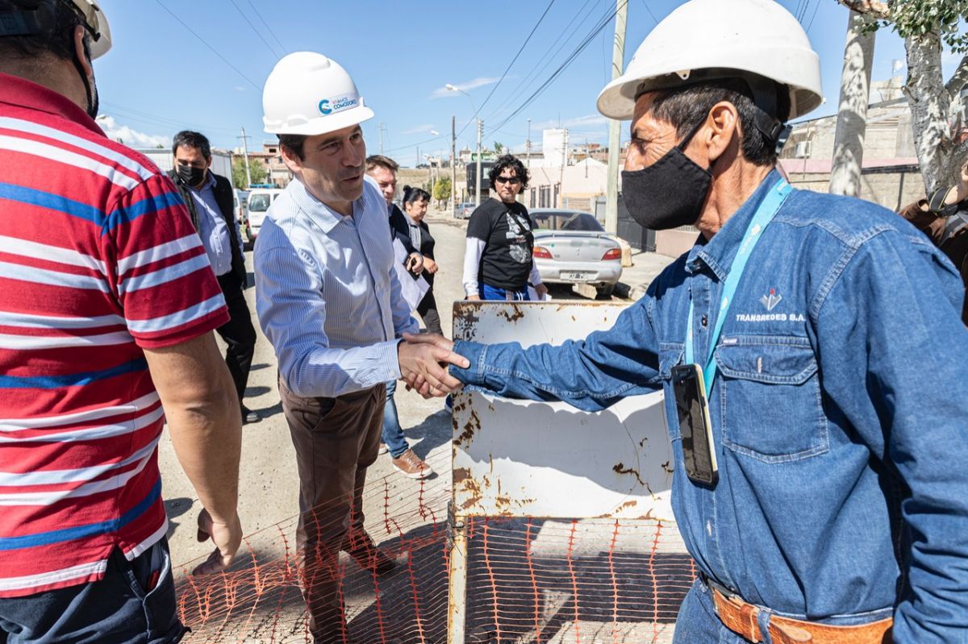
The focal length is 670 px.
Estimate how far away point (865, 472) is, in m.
0.873
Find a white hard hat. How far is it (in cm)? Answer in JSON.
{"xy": [310, 97], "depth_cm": 152.6}
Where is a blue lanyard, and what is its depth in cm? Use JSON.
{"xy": [736, 274], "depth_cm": 95.2}
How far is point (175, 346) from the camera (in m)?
0.908
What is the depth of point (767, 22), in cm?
97.1
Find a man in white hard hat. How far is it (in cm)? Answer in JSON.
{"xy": [332, 318], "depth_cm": 159.3}
